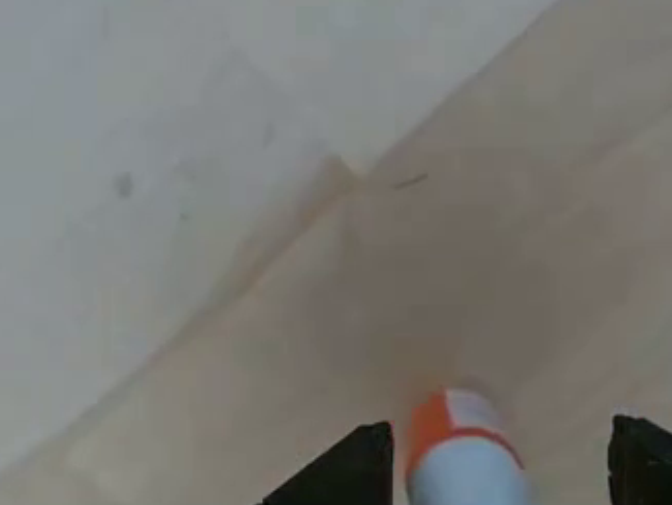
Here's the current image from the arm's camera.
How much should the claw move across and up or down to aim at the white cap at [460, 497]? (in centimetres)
0.6 centimeters to the left / 0.0 centimeters down.
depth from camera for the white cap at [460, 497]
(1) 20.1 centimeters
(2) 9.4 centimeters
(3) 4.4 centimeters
2
